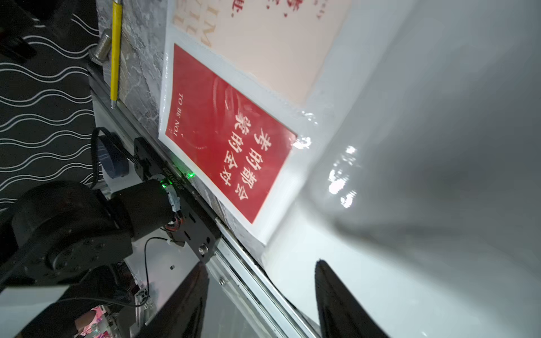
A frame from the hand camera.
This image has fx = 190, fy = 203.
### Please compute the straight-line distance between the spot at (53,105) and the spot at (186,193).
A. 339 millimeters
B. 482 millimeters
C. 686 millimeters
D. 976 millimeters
A. 339 millimeters

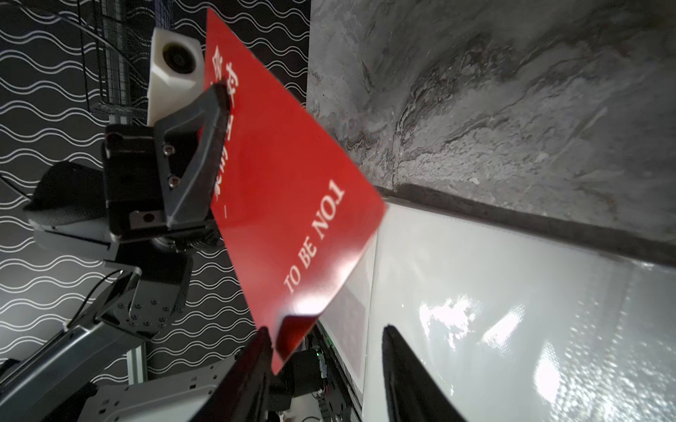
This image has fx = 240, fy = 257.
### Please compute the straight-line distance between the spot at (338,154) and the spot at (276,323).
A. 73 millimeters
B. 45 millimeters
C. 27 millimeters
A. 73 millimeters

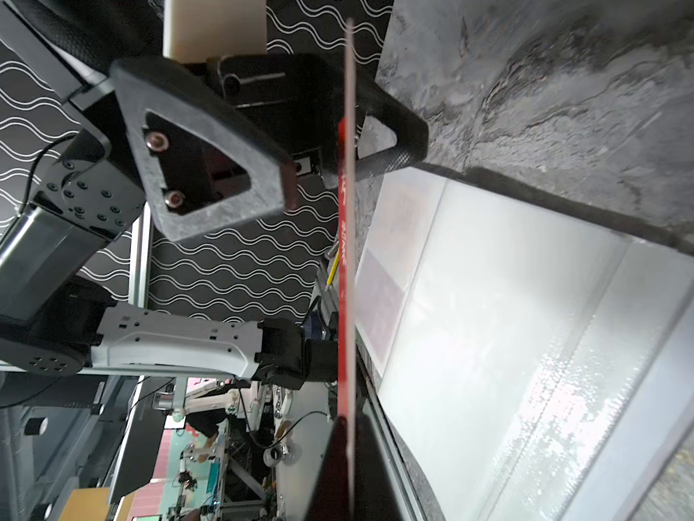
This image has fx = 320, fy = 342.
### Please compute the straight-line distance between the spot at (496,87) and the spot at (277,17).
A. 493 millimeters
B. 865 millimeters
A. 493 millimeters

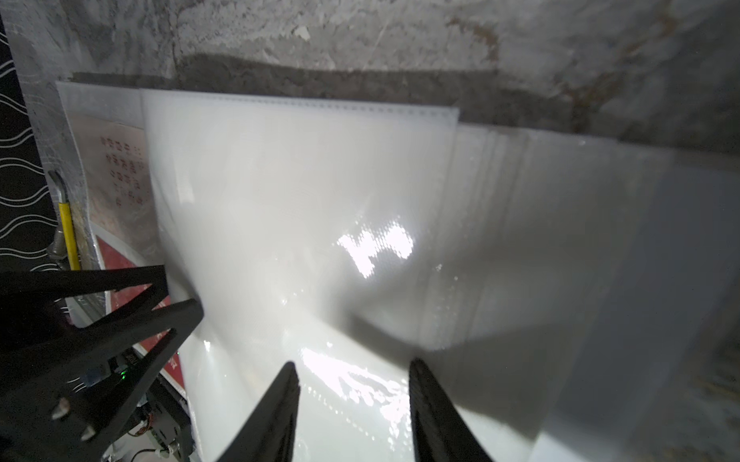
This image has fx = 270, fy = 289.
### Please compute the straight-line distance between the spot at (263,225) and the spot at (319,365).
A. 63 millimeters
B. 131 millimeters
A. 63 millimeters

